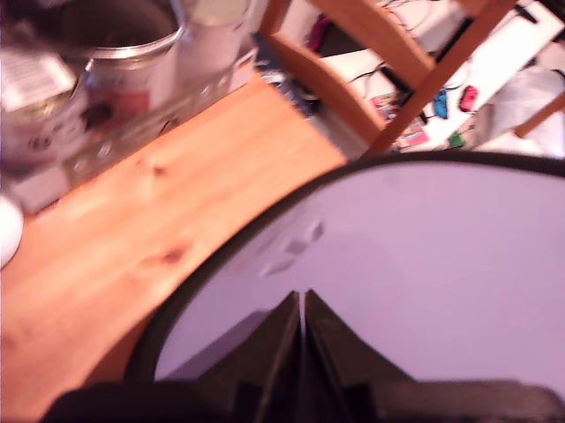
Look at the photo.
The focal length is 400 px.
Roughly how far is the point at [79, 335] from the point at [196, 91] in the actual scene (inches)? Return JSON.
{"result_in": 12.3}

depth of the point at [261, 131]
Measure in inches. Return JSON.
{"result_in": 21.8}

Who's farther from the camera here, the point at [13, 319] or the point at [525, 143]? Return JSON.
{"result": "point at [525, 143]"}

